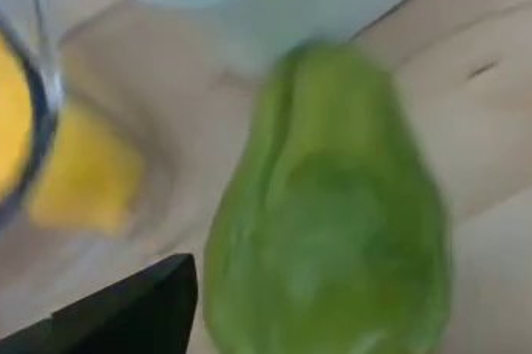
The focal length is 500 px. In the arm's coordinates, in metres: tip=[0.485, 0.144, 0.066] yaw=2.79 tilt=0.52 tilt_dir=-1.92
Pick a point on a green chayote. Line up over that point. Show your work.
Green chayote: at (327, 240)
Where the gripper would land: (374, 279)
Offset right in the image ≈ -0.011 m
Offset up in the image ≈ 0.010 m
Image right, in the arm's axes = (cos(yaw), sin(yaw)) = (cos(2.79), sin(2.79)) = (-0.939, 0.344)
Image up, in the arm's axes = (-sin(yaw), cos(yaw)) = (-0.344, -0.939)
Move = offset right · image right + offset up · image up = -0.011 · (-0.939, 0.344) + 0.010 · (-0.344, -0.939) = (0.007, -0.013) m
Goal = tip + move = (0.485, 0.144) + (0.007, -0.013) = (0.492, 0.131) m
Length of the move = √(0.007² + (-0.013)²) = 0.015 m
Lined up before the move (within 0.02 m)? 0.015 < 0.02, so yes
